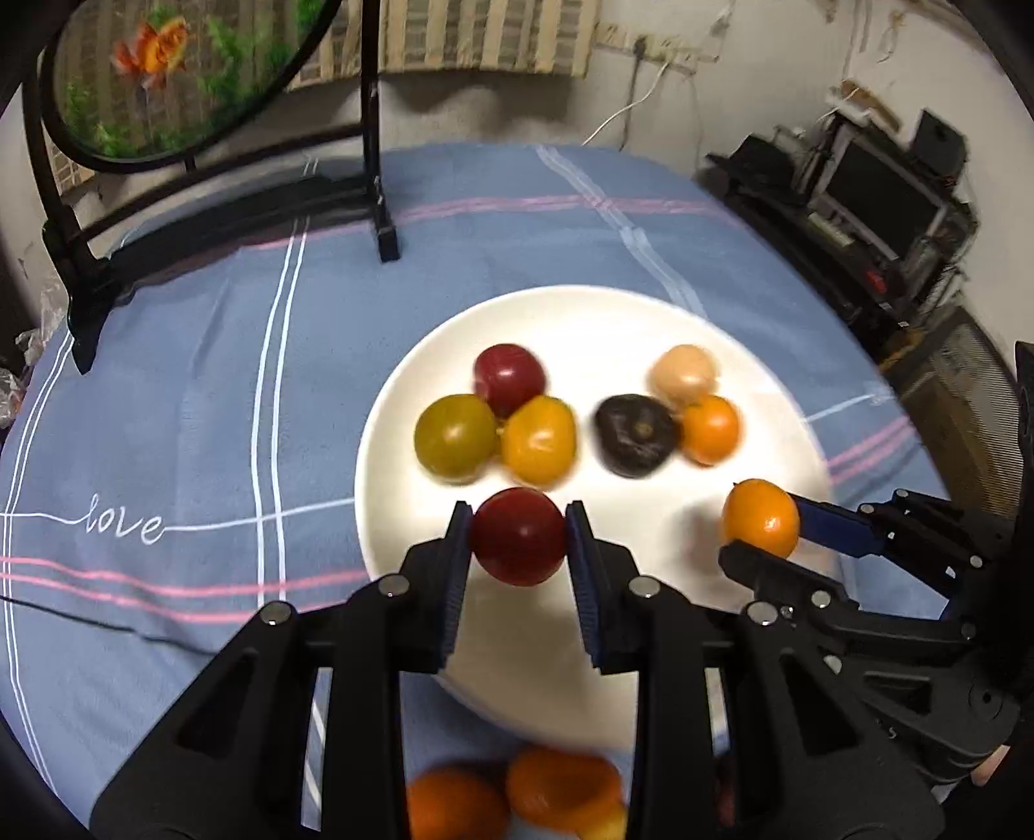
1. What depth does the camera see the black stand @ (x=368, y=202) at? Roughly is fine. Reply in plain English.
I'd estimate 31 cm.
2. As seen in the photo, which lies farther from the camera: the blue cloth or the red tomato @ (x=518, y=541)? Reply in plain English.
That's the blue cloth.
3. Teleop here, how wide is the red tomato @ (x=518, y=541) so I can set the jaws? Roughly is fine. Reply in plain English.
Approximately 3 cm.
